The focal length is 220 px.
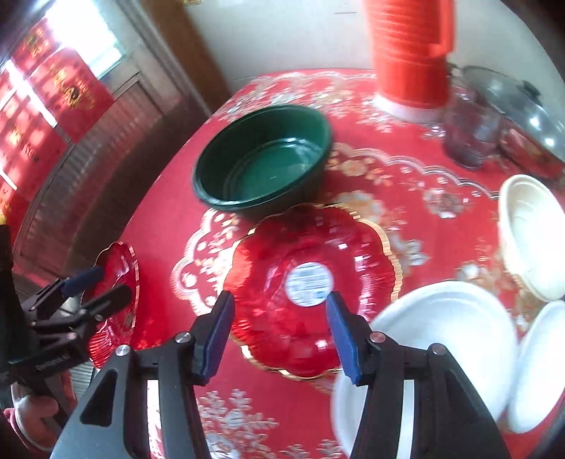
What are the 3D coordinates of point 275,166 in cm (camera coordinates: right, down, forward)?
(-0.6, -9.8, 28.3)

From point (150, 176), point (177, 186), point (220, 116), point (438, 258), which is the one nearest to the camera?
point (438, 258)

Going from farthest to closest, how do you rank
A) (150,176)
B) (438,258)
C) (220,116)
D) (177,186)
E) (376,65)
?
(150,176)
(220,116)
(177,186)
(376,65)
(438,258)

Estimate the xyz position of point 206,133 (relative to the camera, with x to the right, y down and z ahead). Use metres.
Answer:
(-0.155, -0.222, 0.401)

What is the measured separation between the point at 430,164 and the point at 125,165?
2.248 feet

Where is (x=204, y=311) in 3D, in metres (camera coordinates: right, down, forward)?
(-0.084, 0.081, 0.221)

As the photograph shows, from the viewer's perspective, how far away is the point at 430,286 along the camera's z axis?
0.389 ft

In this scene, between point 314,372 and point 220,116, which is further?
point 220,116

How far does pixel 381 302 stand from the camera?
0.154 metres

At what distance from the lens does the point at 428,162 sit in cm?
21.3

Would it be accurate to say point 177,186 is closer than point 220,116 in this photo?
Yes

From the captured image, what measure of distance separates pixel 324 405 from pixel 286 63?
0.681m

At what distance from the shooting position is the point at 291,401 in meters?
0.155

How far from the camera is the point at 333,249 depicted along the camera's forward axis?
0.673ft

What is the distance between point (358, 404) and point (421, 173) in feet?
0.799

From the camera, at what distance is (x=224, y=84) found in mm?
586

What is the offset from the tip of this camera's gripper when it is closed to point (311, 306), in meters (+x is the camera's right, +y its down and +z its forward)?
(0.028, 0.025, 0.061)

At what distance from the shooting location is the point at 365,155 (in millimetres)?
247

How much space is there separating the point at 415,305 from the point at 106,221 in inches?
27.14

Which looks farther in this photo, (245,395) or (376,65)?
(376,65)

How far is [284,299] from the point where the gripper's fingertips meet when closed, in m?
0.075

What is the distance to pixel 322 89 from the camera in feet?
1.155

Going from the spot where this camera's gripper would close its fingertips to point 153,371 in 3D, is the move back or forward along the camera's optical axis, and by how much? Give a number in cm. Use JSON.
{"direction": "back", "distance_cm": 6.8}

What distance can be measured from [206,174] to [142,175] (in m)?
0.431

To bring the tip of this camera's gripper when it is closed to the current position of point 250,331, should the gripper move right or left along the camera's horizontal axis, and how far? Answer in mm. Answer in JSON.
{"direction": "left", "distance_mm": 29}

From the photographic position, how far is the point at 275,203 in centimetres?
19.3

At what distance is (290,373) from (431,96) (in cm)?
37.2
